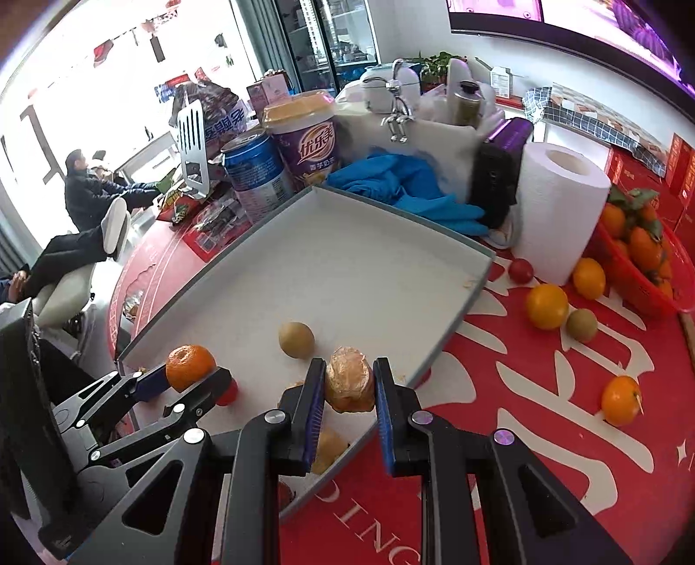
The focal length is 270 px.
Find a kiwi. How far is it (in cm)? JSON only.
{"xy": [295, 338], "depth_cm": 17.9}
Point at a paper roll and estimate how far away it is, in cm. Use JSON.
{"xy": [563, 191], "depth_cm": 13.2}
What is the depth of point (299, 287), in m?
0.236
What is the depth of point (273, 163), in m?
0.252
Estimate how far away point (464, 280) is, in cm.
20.6
